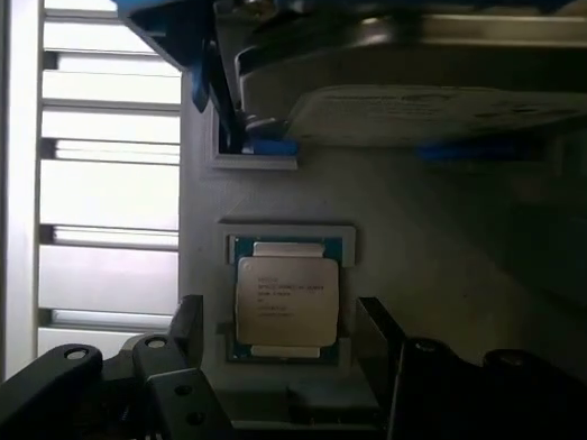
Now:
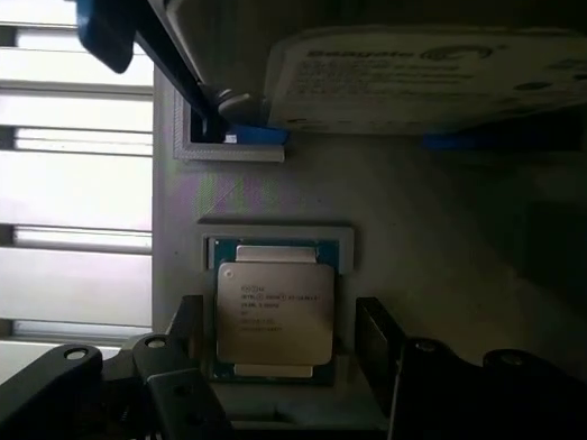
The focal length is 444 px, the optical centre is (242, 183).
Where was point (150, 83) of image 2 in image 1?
[177, 101]
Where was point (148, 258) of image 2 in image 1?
[174, 254]
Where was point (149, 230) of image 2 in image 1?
[175, 230]
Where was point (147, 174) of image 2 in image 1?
[174, 180]
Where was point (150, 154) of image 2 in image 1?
[177, 163]
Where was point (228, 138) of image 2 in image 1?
[245, 149]
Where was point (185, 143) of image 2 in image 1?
[214, 154]
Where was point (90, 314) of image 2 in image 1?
[122, 305]
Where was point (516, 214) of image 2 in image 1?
[497, 215]
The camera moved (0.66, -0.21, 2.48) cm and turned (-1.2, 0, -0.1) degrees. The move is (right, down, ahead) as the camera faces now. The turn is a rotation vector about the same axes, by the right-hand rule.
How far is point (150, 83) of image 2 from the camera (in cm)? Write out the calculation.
Match in image 1: (177, 101)
Lens distortion: small
Corrected for the turn = (177, 101) rotated by (1.2, 0, 0.1) degrees = (177, 91)
Shift in x = 177 - 150 = 27 px
Pixels from centre = 177 - 242 = -65 px
Depth = (focal length * move right - pixels from centre * move ahead) / shift = (444 * 0.66 - (-65) * 2.48) / 27 = (293.04 - (-161.2)) / 27 = 454.24 / 27 = 16.8 cm
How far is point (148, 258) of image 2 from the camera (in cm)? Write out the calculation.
Match in image 1: (174, 254)
Lens distortion: small
Corrected for the turn = (174, 254) rotated by (1.2, 0, 0.1) degrees = (174, 244)
Shift in x = 174 - 148 = 26 px
Pixels from centre = 174 - 242 = -68 px
Depth = (focal length * move right - pixels from centre * move ahead) / shift = (444 * 0.66 - (-68) * 2.48) / 26 = (293.04 - (-168.64)) / 26 = 461.68 / 26 = 17.8 cm
